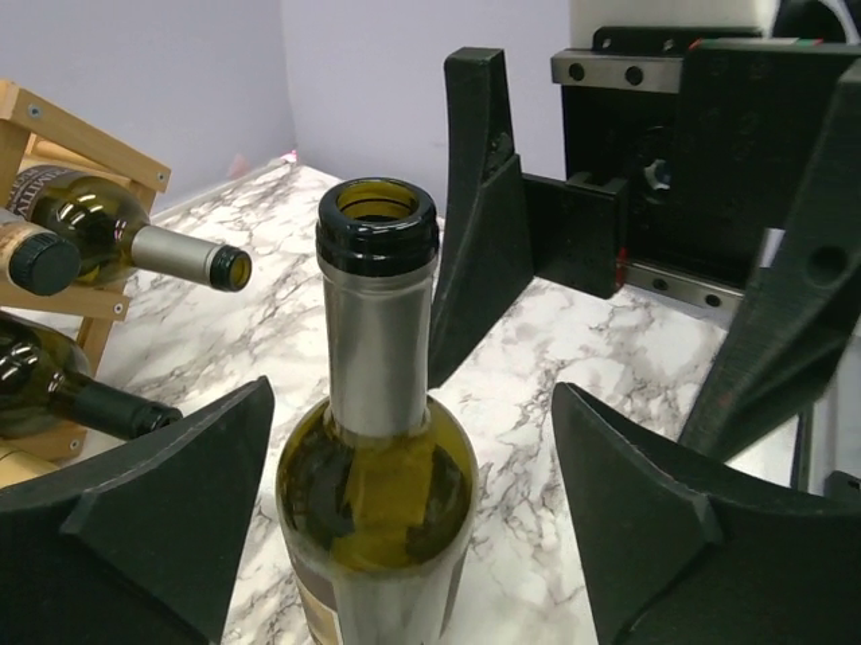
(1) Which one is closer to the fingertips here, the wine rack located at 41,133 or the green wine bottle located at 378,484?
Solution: green wine bottle
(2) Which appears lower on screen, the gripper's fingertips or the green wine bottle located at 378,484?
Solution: the green wine bottle located at 378,484
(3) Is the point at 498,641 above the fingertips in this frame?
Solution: no
